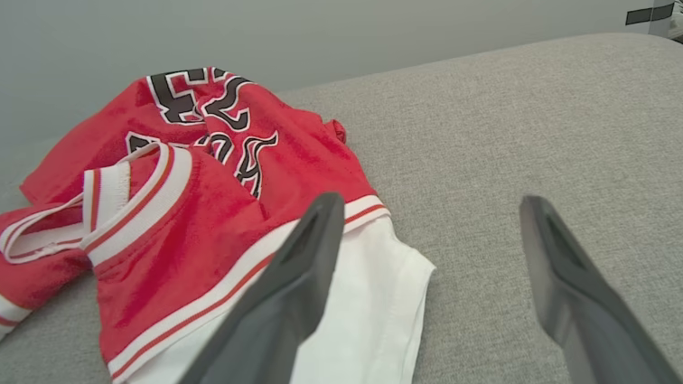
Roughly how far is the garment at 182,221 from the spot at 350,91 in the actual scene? Approximately 0.213 m.
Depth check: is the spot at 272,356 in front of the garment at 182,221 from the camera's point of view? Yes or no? Yes.
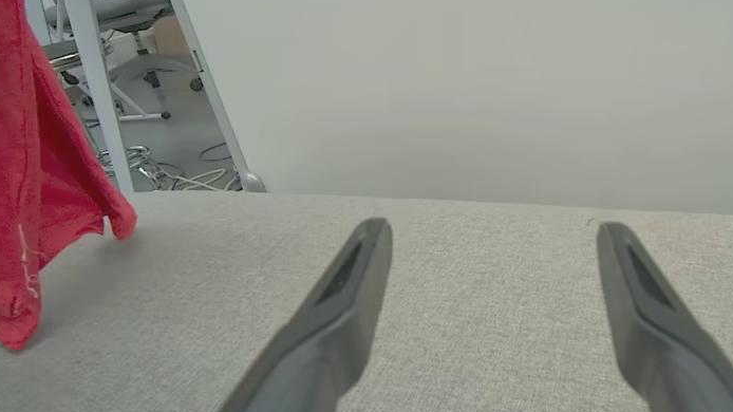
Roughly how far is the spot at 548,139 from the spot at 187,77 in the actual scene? Approximately 2.710 m.
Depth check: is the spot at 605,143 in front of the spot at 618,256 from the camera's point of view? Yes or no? No.
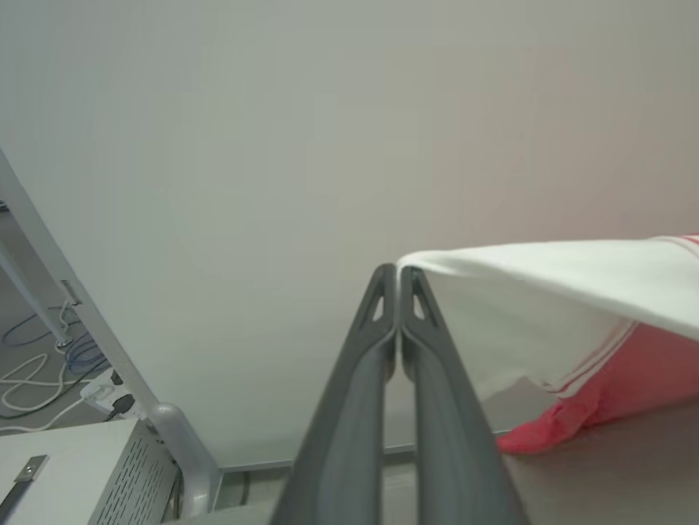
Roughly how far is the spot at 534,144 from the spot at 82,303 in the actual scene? Approximately 0.501 m.
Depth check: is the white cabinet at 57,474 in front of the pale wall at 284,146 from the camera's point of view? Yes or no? No.
